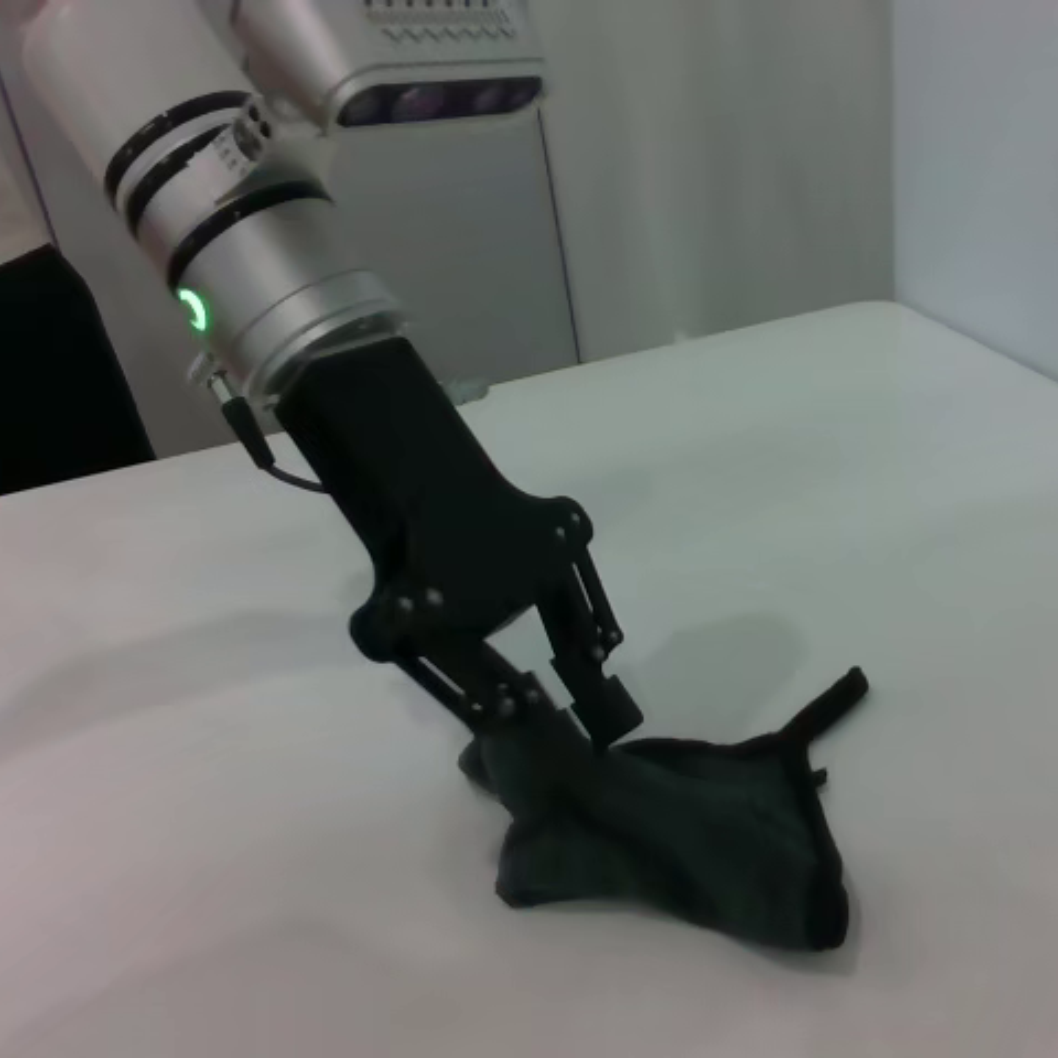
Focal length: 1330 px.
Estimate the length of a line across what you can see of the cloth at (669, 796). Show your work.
True span ≈ 12.3 cm
Edge pixels: (475, 780), (820, 809)
Apparent span = sqrt((820 - 475)^2 + (809 - 780)^2) = 346 px
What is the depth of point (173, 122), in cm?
36.5
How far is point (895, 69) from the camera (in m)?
0.810
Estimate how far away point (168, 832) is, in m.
0.466
